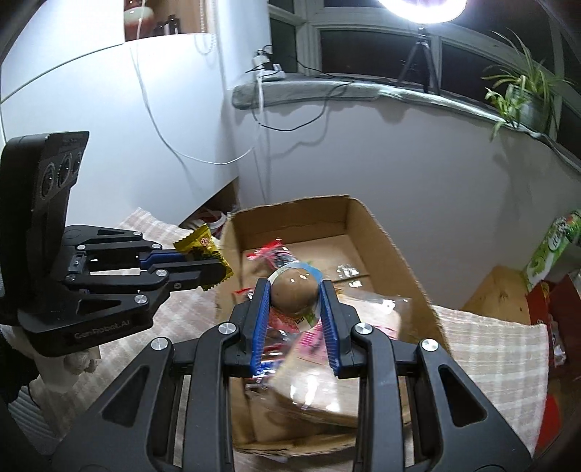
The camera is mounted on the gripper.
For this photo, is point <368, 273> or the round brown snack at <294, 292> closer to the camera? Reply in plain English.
Of point <368, 273> and the round brown snack at <294, 292>, the camera is closer to the round brown snack at <294, 292>.
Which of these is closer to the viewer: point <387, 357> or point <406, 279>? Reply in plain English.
Checking point <387, 357> against point <406, 279>, the one with less depth is point <387, 357>.
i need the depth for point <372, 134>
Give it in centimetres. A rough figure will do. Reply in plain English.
The camera is separated from point <372, 134> by 50cm.
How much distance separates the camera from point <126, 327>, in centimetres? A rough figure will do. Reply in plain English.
Point <126, 327> has a depth from the camera of 8cm.
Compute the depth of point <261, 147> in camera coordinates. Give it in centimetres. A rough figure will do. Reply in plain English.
The distance from the camera to point <261, 147> comes out to 66cm.
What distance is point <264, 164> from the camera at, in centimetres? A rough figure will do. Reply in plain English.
The distance between the lens and point <264, 164> is 70cm.
